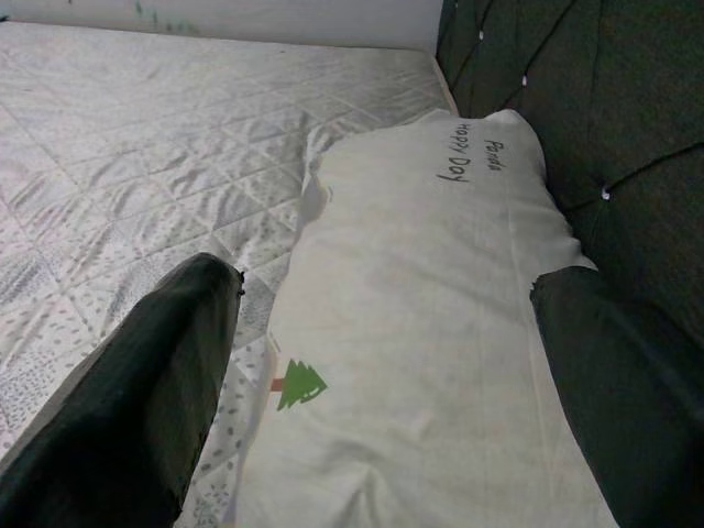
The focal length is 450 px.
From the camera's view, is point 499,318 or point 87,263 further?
point 87,263

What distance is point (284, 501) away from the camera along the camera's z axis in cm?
29.9

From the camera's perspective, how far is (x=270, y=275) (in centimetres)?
60.1

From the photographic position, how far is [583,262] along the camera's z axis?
405 mm

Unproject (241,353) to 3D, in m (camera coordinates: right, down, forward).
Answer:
(-0.124, 0.105, 0.507)

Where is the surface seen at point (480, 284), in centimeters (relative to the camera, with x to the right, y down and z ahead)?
(10.1, 1.9, 35.3)

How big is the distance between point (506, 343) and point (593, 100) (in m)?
0.310

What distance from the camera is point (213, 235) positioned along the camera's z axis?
65.3 cm

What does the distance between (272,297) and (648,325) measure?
0.524 m

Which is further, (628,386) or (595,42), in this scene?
(595,42)

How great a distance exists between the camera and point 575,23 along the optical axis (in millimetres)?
513

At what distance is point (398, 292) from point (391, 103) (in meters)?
0.773

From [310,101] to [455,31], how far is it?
1.251 feet

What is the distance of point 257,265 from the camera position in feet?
2.015

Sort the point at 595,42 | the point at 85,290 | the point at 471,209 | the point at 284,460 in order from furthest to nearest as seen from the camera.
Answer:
the point at 85,290, the point at 595,42, the point at 471,209, the point at 284,460

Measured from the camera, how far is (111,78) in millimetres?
1043

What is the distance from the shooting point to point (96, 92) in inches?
38.64

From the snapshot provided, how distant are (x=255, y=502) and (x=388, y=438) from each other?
10.8cm

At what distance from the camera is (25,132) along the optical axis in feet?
2.744

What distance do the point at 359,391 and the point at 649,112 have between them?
1.109 ft

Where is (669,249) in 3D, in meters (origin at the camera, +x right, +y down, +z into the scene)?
(0.249, -0.009, 0.353)

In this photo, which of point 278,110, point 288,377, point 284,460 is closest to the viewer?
point 284,460
